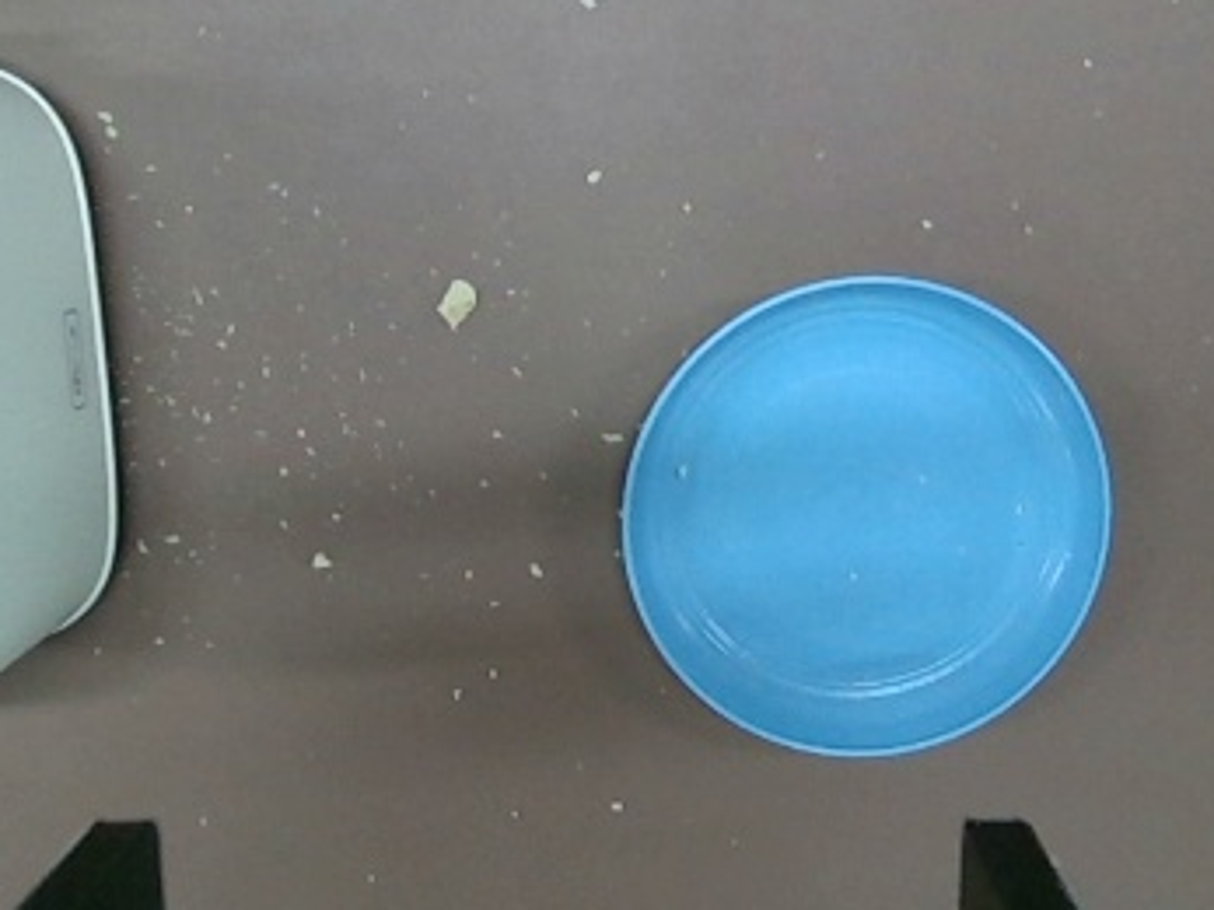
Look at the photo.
Would the blue plate make it through a 450 mm-wide passage?
1. No
2. Yes
2

